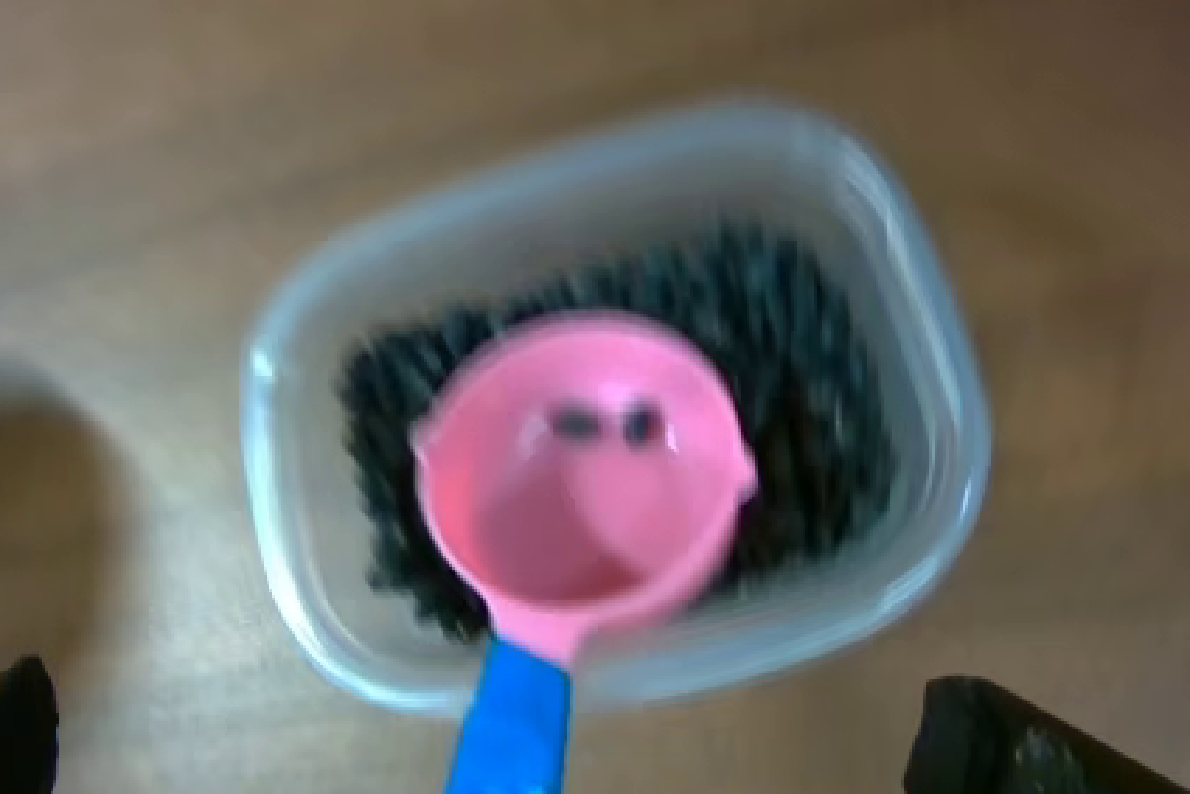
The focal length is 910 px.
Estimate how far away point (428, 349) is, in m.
0.246
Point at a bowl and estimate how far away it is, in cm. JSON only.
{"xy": [753, 161], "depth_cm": 20.4}
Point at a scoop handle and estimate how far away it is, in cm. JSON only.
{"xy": [503, 789], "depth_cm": 17.9}
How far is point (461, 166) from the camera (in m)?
0.304
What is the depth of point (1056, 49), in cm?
25.5
